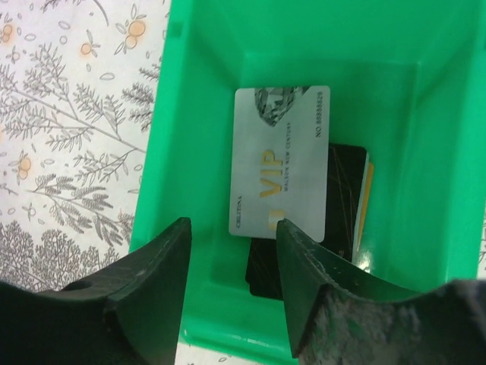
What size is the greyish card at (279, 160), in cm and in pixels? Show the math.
Actual size ≈ 7.5 cm
Opposite edges: (277, 222), (283, 87)
Size in the image = √((283 - 277)² + (222 - 87)²) = 135 px
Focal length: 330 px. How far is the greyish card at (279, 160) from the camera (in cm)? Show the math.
Distance from the camera = focal length · actual size / size in the image = 330 · 7.5 / 135 = 18.3 cm
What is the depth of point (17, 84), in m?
0.251
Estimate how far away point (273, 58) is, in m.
0.197
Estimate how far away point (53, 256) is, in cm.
23.5
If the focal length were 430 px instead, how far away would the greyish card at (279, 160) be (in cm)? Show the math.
Distance from the camera = focal length · actual size / size in the image = 430 · 7.5 / 135 = 23.9 cm
